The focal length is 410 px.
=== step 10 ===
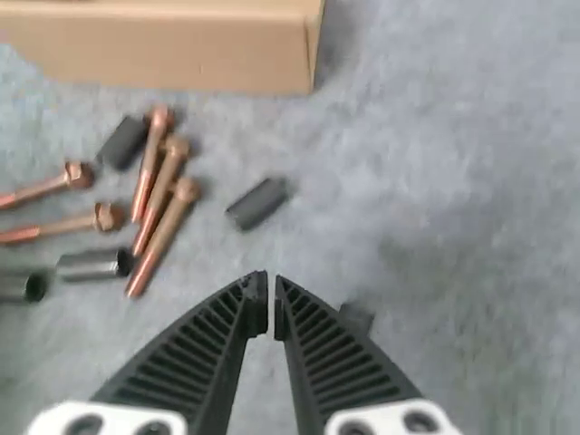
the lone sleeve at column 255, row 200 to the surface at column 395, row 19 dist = 162mm
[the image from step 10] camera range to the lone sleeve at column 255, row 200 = 230mm
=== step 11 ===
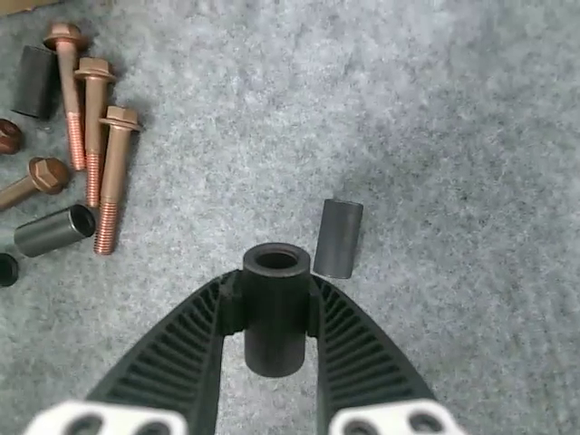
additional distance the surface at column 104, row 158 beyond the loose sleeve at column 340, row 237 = 33mm
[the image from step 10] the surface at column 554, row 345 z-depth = 208mm
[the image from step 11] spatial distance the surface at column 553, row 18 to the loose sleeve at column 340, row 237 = 139mm
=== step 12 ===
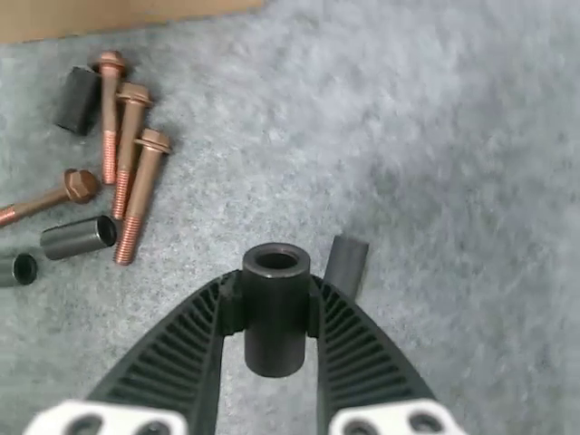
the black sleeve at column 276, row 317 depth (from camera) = 120mm
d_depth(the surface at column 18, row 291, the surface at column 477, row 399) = 38mm
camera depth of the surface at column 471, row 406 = 196mm
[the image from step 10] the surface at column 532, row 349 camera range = 208mm
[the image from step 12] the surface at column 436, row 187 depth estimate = 211mm
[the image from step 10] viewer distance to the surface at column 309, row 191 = 243mm
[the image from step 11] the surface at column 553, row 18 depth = 184mm
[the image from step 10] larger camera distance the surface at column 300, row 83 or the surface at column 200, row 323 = The surface at column 300, row 83
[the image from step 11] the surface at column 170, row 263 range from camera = 209mm
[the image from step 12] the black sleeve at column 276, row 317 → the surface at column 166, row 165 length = 144mm
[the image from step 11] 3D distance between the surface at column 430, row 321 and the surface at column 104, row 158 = 181mm
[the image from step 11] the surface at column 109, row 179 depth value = 204mm
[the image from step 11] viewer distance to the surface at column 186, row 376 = 87mm
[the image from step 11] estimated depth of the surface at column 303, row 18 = 202mm
